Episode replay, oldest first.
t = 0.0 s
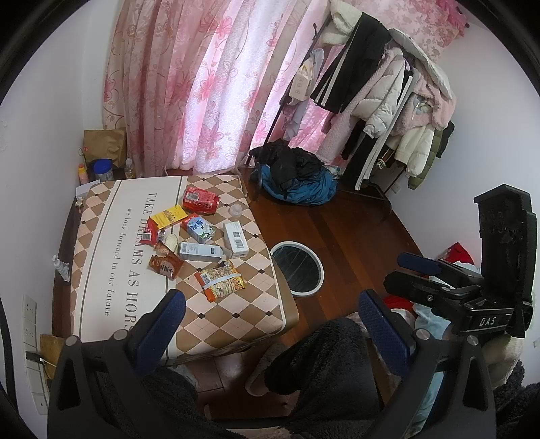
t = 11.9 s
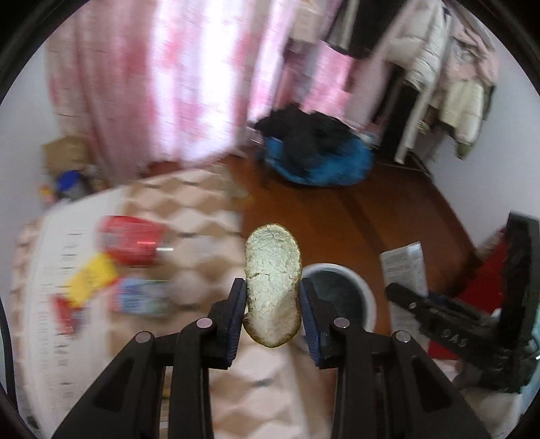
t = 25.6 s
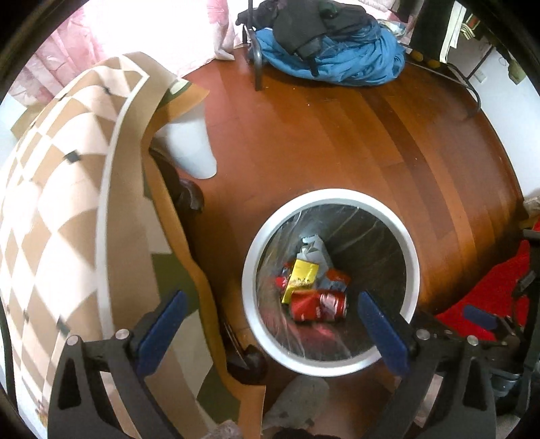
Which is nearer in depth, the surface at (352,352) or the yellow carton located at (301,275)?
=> the surface at (352,352)
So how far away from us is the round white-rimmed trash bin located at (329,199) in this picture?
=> 10.0 inches
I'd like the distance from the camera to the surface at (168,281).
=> 6.9 inches
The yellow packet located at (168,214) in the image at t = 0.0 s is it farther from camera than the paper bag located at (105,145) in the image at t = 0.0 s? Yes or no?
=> no
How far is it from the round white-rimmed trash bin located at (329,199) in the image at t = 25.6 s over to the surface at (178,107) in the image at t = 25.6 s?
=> 11.1 inches
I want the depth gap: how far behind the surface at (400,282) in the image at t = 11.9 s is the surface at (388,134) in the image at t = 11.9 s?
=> 28.3 inches
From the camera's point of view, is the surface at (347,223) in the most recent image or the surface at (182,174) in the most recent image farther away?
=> the surface at (182,174) in the most recent image
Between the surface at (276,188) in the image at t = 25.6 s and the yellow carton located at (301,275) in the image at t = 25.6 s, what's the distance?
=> 9.4 inches
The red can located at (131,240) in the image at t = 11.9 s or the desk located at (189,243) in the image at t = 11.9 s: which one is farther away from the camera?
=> the desk
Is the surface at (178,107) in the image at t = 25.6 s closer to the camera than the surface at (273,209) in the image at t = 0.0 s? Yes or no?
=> yes
